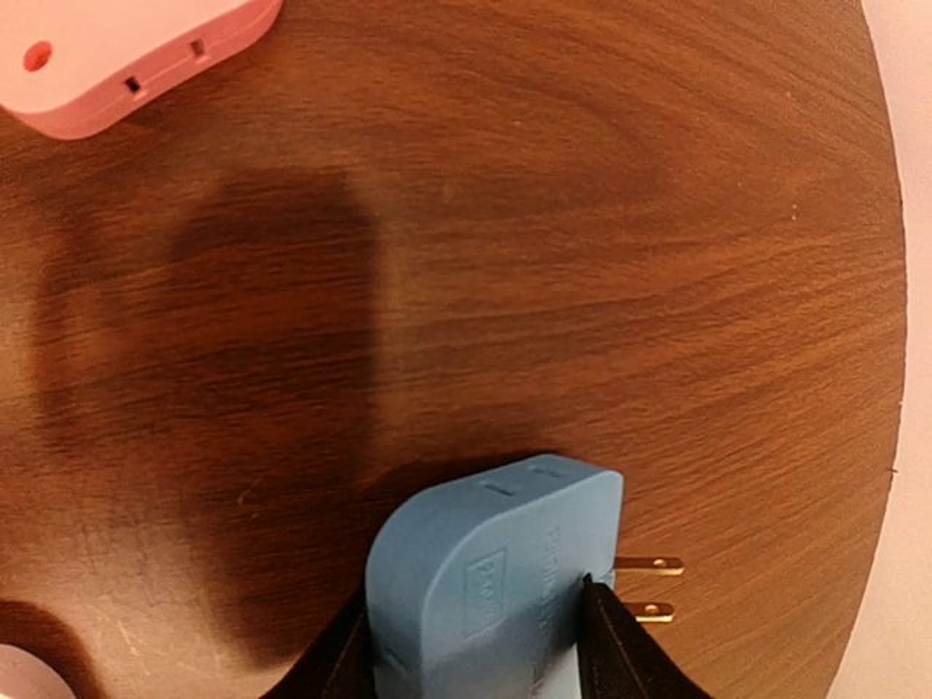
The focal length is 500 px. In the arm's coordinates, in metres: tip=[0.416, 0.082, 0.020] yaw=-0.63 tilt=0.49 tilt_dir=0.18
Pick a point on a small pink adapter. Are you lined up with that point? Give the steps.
Small pink adapter: pixel (82, 61)
Spot straight below the gripper: (481, 610)
Gap right in the picture: about -0.069 m
Gap up in the picture: about 0.102 m
Picture right, in the arm's axes = (cos(yaw), sin(yaw)) = (cos(-0.63), sin(-0.63)) = (0.808, -0.589)
Picture up, in the arm's axes = (-sin(yaw), cos(yaw)) = (0.589, 0.808)
Move = gap right * picture right + gap up * picture up = -0.069 * (0.808, -0.589) + 0.102 * (0.589, 0.808) = (0.004, 0.123) m
Target = tip + move = (0.416, 0.082) + (0.004, 0.123) = (0.420, 0.205) m
Distance to move = sqrt(0.004^2 + 0.123^2) = 0.123 m
Lined up (within 0.02 m)? 0.123 >= 0.02, so no
